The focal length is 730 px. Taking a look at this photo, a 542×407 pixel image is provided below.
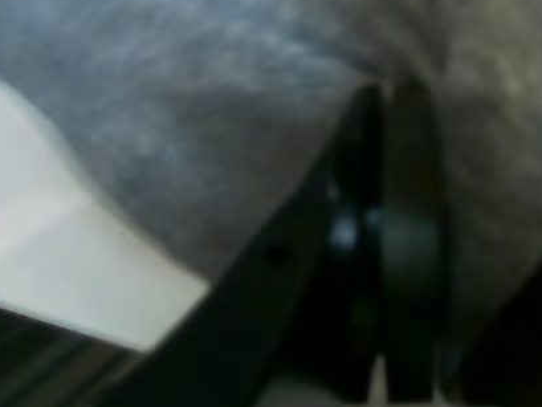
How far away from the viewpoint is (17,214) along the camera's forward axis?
24.0 centimetres

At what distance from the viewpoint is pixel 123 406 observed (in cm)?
6.8

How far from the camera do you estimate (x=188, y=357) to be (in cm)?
7.3

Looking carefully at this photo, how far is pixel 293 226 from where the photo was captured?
0.092m

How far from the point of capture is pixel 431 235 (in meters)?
0.084

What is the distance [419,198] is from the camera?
0.086 meters

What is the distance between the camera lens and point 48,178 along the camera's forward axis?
0.765ft

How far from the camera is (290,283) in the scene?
0.269 feet

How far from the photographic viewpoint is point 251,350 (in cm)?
7.2
